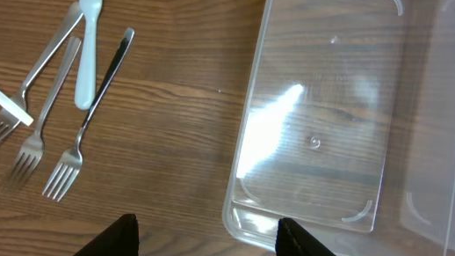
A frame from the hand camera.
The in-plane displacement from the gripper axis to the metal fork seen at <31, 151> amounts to 7.6 inches to the left and 3.4 inches down.
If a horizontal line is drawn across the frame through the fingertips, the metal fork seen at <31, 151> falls above it.
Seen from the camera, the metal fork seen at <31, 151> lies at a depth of 12.1 inches.
